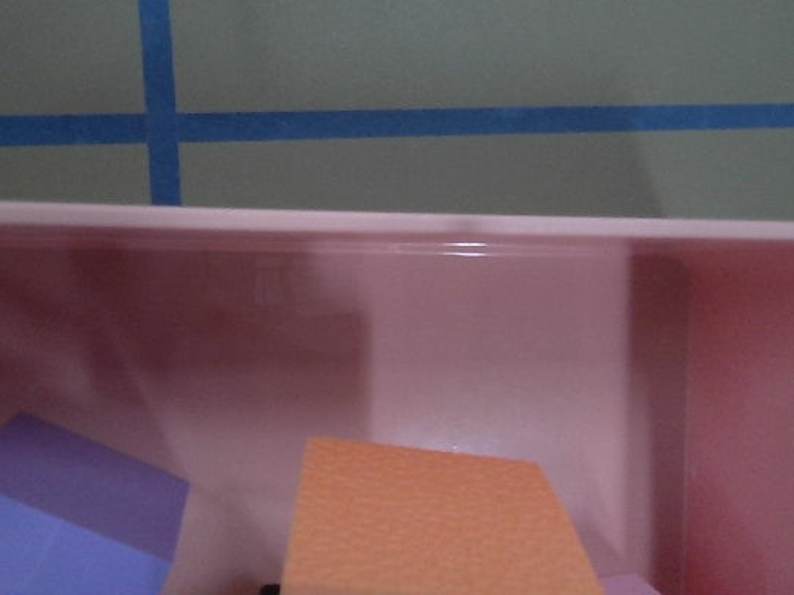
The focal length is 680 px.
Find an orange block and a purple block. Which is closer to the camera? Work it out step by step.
Orange block: pixel (435, 523), depth ≈ 12.6 cm
Purple block: pixel (37, 523), depth ≈ 17.1 cm
Compare the depths: 12.6 < 17.1
Closer: orange block
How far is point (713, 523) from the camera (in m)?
0.261
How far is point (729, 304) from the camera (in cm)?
25.4
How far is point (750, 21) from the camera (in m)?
0.277
